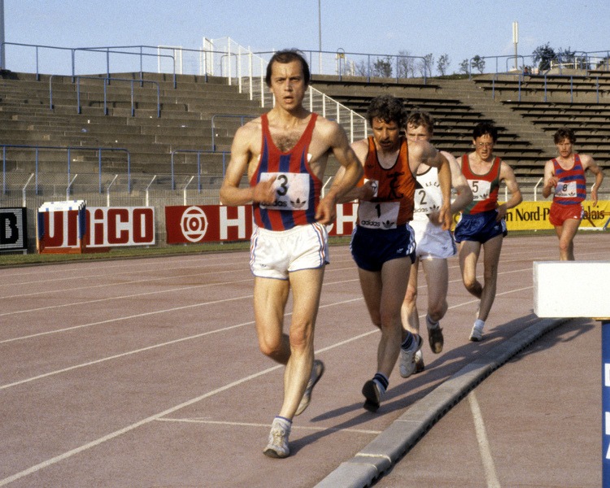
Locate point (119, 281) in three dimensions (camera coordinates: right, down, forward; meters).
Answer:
(-3.02, 0.62, 16.19)

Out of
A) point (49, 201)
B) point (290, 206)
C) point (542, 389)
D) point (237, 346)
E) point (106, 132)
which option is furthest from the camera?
point (106, 132)

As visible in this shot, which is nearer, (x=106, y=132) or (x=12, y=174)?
(x=12, y=174)

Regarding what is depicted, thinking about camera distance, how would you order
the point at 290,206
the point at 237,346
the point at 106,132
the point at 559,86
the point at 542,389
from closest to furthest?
the point at 290,206, the point at 542,389, the point at 237,346, the point at 106,132, the point at 559,86

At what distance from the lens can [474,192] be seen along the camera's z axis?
9.84 meters

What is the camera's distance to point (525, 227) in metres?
33.2

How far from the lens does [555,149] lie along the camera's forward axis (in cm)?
4206

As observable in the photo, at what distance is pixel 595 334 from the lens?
9695mm

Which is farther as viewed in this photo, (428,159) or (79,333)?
(79,333)

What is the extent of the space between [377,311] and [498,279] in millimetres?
9621

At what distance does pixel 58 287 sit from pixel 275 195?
10.9m

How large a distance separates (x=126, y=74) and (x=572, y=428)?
1338 inches

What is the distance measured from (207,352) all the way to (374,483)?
4.26 m

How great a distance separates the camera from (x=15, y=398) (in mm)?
6875

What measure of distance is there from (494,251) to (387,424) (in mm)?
4219

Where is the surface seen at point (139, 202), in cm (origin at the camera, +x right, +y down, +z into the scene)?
(-432, -107, 2597)

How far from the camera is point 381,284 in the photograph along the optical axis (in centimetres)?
672

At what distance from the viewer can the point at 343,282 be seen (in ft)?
51.8

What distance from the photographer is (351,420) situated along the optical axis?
6090 mm

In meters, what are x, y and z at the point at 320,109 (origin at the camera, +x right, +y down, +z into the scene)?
(0.58, -4.94, 36.47)

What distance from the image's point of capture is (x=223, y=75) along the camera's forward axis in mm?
40438

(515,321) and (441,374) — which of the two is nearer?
(441,374)

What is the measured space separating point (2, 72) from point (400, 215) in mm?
30144
